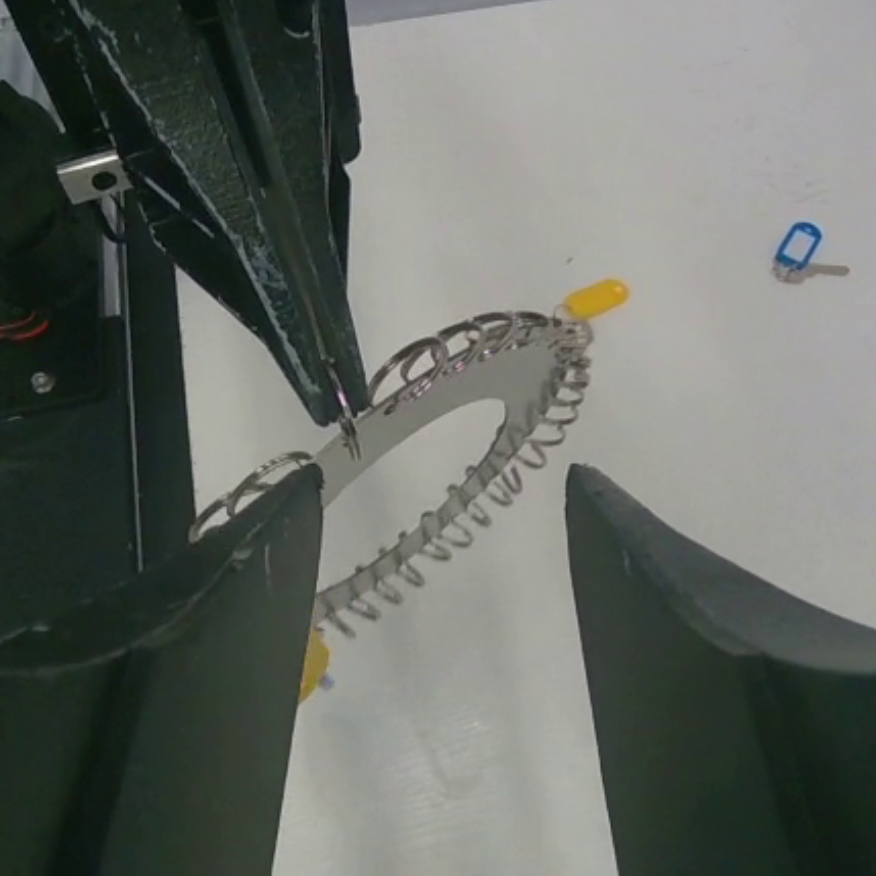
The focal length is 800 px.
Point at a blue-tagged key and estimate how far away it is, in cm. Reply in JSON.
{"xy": [799, 248], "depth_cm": 56.6}
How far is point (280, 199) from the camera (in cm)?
15.9
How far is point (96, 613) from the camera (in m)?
0.083
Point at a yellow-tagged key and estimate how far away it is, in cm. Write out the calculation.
Location: (591, 303)
Edges: (568, 312), (626, 285)
Size in the image = √((626 − 568)² + (312 − 285)²) = 64 px
Actual size ≈ 4.6 cm
Depth = focal length × actual size / size in the image = 800 × 4.6 / 64 = 57.5 cm
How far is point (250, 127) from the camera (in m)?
0.156
